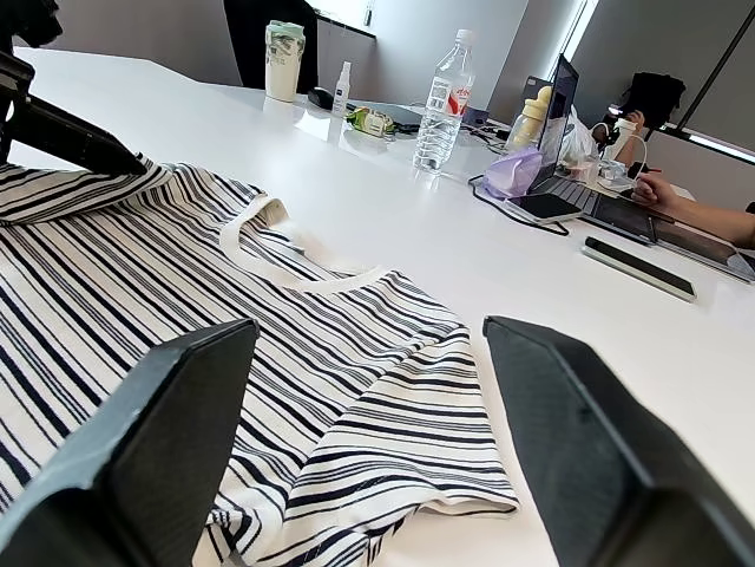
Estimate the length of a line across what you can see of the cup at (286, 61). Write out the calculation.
True size ≈ 8.0 cm
Edges: (266, 61), (300, 61)
Apparent size = 300 − 266 = 34 px
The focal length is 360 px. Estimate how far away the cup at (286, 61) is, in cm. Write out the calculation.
Distance = focal length × true size ÷ apparent size = 360 × 8.0 ÷ 34 = 84.7 cm
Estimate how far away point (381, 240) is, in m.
0.423
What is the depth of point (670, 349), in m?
0.387
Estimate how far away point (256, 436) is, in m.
0.180
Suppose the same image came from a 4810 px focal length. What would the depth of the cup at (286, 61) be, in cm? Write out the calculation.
Distance = focal length × true size ÷ apparent size = 4810 × 8.0 ÷ 34 = 1131.8 cm
